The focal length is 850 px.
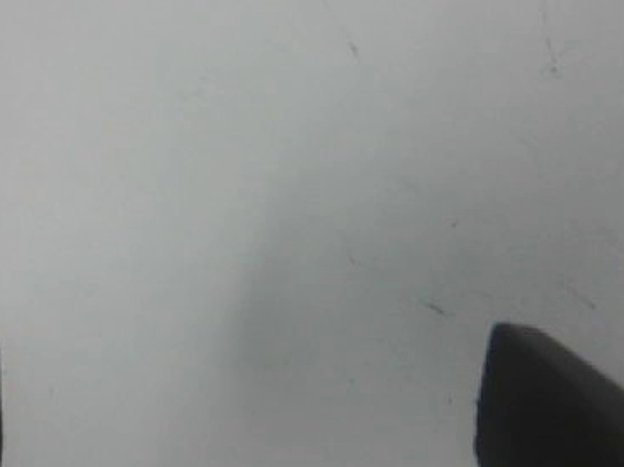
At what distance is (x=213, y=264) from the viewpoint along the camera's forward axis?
0.833 ft

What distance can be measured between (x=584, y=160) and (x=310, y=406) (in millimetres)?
109

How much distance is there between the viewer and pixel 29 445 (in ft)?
0.826

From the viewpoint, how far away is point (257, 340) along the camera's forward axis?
255mm

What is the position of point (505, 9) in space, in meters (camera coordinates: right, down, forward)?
(0.058, -0.068, 0.258)

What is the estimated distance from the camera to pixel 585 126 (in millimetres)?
260

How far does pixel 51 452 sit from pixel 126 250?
6.3 centimetres

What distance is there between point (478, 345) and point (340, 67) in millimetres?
92

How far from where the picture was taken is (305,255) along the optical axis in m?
0.256

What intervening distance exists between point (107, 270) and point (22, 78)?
0.209 feet

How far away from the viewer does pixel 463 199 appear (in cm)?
25.8

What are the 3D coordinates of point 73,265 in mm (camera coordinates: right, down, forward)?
(-71, 10, 251)

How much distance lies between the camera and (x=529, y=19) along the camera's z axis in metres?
0.258

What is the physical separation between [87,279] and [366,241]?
8.4 centimetres

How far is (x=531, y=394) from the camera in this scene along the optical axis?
0.108 meters

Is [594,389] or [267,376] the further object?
[267,376]

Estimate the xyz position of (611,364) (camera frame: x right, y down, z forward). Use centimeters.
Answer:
(8.7, 3.8, 26.2)

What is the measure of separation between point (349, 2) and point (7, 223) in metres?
0.123

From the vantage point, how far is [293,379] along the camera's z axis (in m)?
0.256

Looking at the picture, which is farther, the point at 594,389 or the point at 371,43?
the point at 371,43
